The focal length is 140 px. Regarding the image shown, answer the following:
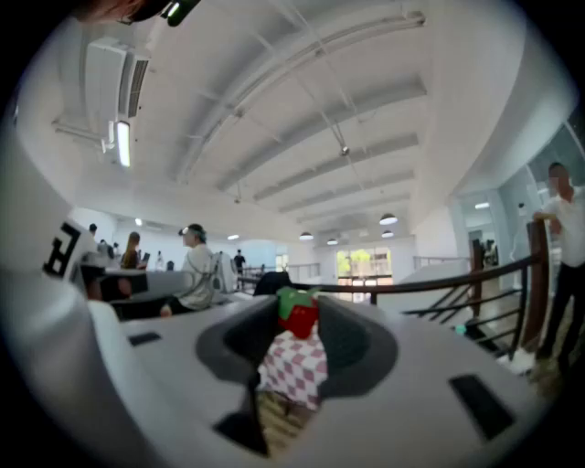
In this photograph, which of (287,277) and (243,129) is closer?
(287,277)

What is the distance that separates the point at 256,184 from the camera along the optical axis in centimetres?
444.0

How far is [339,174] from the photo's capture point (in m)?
3.949

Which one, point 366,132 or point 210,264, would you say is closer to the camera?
point 210,264

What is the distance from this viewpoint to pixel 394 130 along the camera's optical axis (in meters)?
2.191

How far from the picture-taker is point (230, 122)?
6.075 ft

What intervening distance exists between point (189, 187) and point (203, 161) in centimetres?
121.0

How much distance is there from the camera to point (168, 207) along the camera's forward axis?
3086 millimetres

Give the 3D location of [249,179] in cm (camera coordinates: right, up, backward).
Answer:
(-148.5, 164.4, -413.1)

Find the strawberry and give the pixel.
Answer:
(299, 315)

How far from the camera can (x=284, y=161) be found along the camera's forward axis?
11.188 feet

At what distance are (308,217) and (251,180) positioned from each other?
137.81 inches

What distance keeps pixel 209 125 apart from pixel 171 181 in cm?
257.5

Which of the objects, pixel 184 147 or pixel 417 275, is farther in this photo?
pixel 184 147

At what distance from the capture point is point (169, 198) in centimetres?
310.4

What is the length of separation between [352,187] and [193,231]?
483.8 centimetres

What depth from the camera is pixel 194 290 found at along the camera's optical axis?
1.040 metres

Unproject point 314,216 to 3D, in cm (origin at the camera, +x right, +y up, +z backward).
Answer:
(95.7, 73.3, -672.8)
